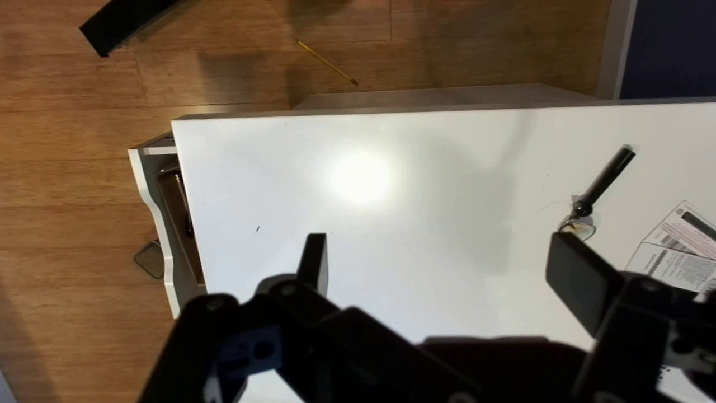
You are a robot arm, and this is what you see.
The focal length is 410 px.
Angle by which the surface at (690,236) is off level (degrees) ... 2
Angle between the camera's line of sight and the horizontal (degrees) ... 68
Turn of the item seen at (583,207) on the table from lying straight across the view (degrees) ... 60
